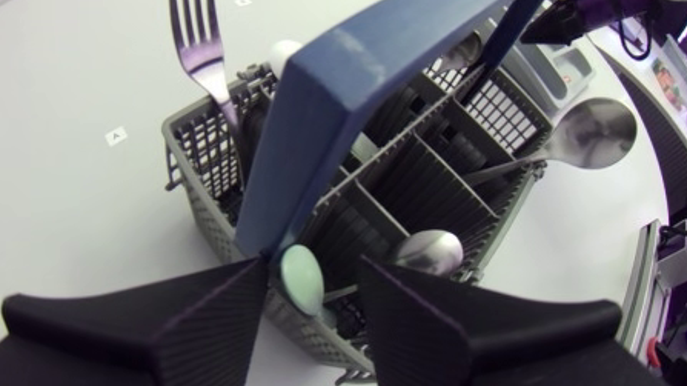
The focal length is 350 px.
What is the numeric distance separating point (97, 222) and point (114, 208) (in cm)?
1.8

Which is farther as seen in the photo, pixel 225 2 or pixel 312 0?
pixel 312 0

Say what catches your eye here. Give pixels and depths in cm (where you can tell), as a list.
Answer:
- pale green spoon (303, 279): 11.6 cm
- blue handle (372, 91): 6.0 cm
- fork (199, 14)

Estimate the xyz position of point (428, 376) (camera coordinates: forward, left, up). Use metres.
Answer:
(0.060, -0.017, -0.035)

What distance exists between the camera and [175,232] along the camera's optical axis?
0.234 m

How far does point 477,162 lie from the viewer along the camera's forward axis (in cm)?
22.5

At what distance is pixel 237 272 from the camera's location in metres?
0.085

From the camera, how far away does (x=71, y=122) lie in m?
0.241

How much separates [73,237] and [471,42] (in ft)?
1.104

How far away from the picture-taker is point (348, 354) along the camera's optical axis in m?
0.128

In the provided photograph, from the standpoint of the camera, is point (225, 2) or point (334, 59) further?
point (225, 2)

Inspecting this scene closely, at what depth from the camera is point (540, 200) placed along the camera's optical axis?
35.6 cm

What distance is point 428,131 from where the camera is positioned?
230 millimetres

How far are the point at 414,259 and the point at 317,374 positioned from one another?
12.6cm

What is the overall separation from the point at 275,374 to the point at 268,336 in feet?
0.092

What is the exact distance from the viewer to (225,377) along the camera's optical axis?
0.239ft

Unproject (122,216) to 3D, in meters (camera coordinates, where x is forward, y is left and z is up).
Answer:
(0.226, 0.166, -0.020)

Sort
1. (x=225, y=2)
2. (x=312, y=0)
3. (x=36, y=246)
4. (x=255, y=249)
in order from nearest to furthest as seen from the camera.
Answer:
(x=255, y=249) < (x=36, y=246) < (x=225, y=2) < (x=312, y=0)
